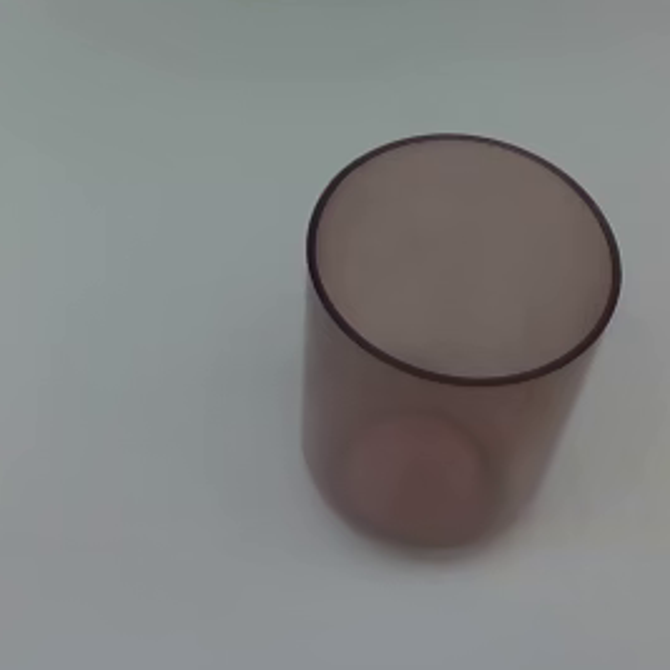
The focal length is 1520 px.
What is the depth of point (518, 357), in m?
0.382
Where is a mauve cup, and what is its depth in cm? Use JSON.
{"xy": [462, 257], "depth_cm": 38.2}
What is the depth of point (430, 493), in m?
0.360
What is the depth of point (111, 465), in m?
0.408
